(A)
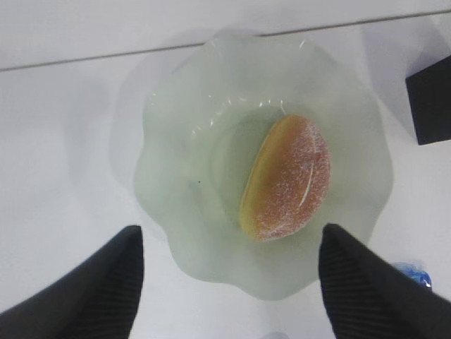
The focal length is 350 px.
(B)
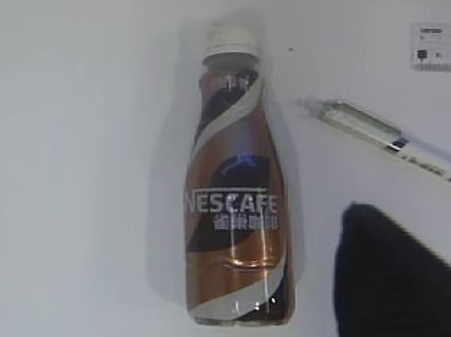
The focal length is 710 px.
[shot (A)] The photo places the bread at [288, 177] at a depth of 27.2 centimeters.
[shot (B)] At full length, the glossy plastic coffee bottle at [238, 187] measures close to 14.6 centimeters.
